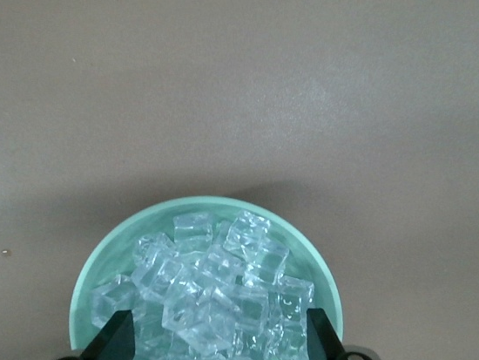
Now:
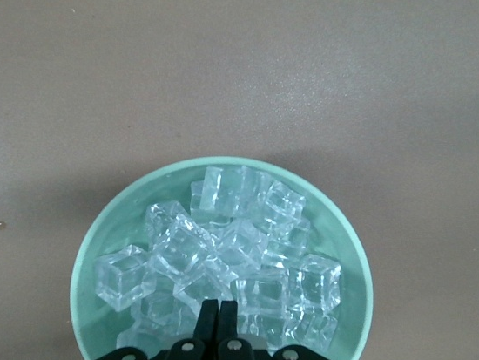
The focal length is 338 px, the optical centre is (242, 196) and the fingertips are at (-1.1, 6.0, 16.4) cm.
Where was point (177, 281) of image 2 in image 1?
[164, 304]
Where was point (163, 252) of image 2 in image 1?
[149, 281]
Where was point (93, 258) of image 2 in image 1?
[89, 289]
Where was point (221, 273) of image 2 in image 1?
[200, 298]
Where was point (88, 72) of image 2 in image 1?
[87, 114]
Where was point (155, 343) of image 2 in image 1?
out of view
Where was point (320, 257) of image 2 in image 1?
[296, 279]
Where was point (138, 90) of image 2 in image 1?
[132, 129]
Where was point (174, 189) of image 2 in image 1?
[160, 222]
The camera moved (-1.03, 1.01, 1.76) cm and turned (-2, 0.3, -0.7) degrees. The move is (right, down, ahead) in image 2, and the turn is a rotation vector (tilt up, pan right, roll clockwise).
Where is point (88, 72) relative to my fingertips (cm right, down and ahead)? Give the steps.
Match in image 1: (87, 114)
Lens distortion: small
Without the rotation = (87, 114) rotated by (2, -0.3, 0.7) degrees = (85, 99)
Disparity in y = 99 - 72 = 27 px
Pixels from centre = 99 - 196 = -97 px
Depth = (focal length * move down - pixels from centre * move ahead) / disparity = (338 * 1.01 - (-97) * 1.76) / 27 = (341.38 - (-170.72)) / 27 = 512.1 / 27 = 19.0 cm
Right of the camera = (x - centre x) * depth / focal length = (88 - 242) * 19.0 / 338 = -8.7 cm
Down from the camera = (y - centre y) * depth / focal length = (72 - 196) * 19.0 / 338 = -7.0 cm
From the fingertips = (right, down, depth) - fingertips = (-8.7, -7.0, 19.0) - (-1.1, 6.0, 16.4) = (-7.6, -13.0, 2.6) cm
Is that point where the fingertips would close? no
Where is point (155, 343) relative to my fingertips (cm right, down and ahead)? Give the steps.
Match in image 1: out of view, so can't triangulate
Depth ≈ 16.7 cm
Right of the camera = (x - centre x) * depth / focal length = (155 - 242) * 16.7 / 338 = -4.3 cm
Down from the camera = (y - centre y) * depth / focal length = (343 - 196) * 16.7 / 338 = 7.3 cm
From the fingertips = (right, down, depth) - fingertips = (-4.3, 7.3, 16.7) - (-1.1, 6.0, 16.4) = (-3.2, 1.3, 0.3) cm
Is that point where the fingertips would close? maybe
